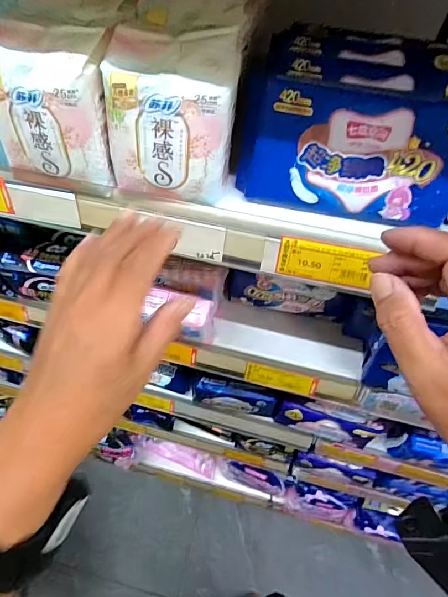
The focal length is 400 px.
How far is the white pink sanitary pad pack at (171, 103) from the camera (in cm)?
32.5
